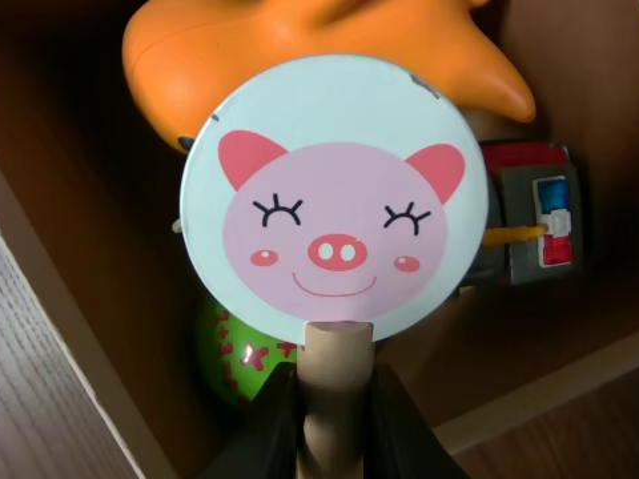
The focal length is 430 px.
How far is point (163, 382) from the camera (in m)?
0.145
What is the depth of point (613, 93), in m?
0.135
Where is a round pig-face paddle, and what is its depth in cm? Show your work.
Pixel: (336, 186)
Endpoints: (181, 206), (486, 190)
Apparent size = √((486 − 181)² + (206 − 190)²) = 305 px
Real size ≈ 5.8 cm
Distance = focal length × real size ÷ apparent size = 430 × 5.8 ÷ 305 = 8.2 cm
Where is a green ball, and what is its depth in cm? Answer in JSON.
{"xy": [241, 353], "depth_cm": 14.6}
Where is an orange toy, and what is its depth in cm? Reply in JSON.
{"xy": [203, 44], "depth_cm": 14.3}
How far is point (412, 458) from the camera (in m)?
0.060
